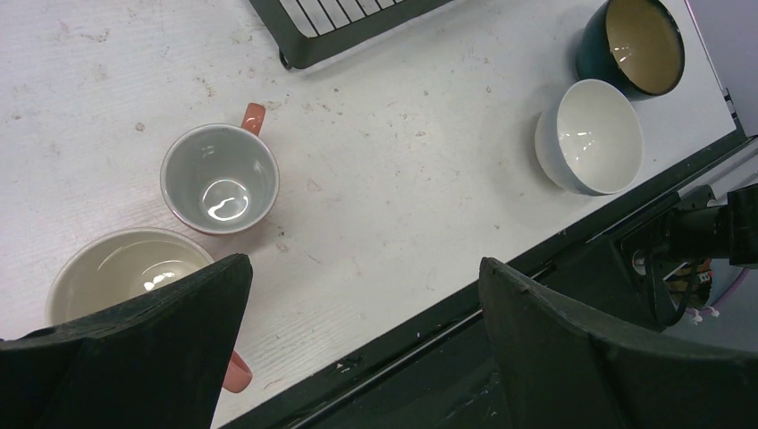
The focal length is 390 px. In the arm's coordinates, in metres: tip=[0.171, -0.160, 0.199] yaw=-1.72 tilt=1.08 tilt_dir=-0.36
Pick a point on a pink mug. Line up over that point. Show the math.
Pink mug: pixel (219, 179)
Where the gripper would land: (291, 271)
Error right in the image ~ -0.061 m
Error up in the image ~ 0.073 m
Image right, in the arm's axes = (cos(yaw), sin(yaw)) = (cos(-1.72), sin(-1.72)) = (-0.149, -0.989)
Image up, in the arm's axes = (-sin(yaw), cos(yaw)) = (0.989, -0.149)
Move = error right * image right + error up * image up = -0.061 * (-0.149, -0.989) + 0.073 * (0.989, -0.149) = (0.081, 0.049) m
New position = tip + move = (0.171, -0.160) + (0.081, 0.049) = (0.252, -0.111) m
Length of the move = sqrt(0.081**2 + 0.049**2) = 0.095 m
Lined up before moving (within 0.02 m)? 0.095 >= 0.02, so no
